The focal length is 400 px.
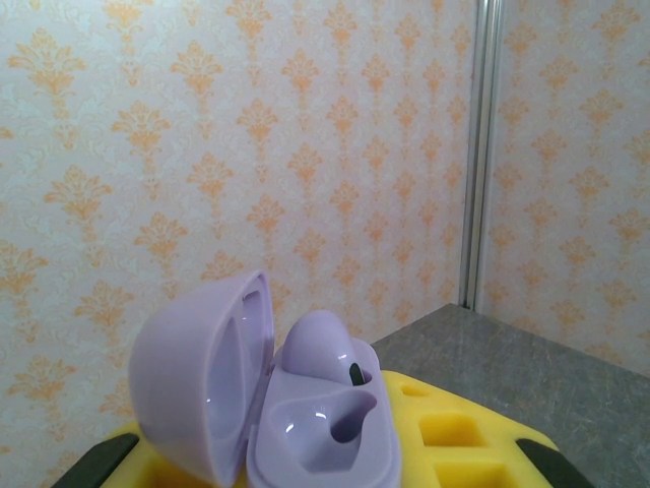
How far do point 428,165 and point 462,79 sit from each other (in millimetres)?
177

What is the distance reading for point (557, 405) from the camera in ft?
1.87

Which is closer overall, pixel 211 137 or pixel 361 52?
pixel 211 137

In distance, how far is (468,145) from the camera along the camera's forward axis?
80.2 cm

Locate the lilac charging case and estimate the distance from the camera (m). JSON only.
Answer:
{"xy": [306, 428], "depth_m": 0.061}

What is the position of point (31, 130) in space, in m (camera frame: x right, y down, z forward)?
(-0.269, -0.107, 0.369)

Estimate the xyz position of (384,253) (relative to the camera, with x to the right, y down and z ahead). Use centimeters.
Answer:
(11.5, 1.6, 71.8)

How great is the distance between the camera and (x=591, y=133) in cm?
65.7

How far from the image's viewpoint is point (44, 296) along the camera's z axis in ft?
1.32

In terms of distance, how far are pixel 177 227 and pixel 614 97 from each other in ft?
2.24

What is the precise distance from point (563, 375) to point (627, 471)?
0.588ft

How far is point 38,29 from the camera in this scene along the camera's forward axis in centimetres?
35.6

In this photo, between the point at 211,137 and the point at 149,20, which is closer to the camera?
the point at 149,20

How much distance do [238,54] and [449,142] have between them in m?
0.45

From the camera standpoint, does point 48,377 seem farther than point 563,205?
No

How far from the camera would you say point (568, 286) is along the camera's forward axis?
29.15 inches

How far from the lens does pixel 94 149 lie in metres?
0.40

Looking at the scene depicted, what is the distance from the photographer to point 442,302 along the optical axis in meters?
0.87
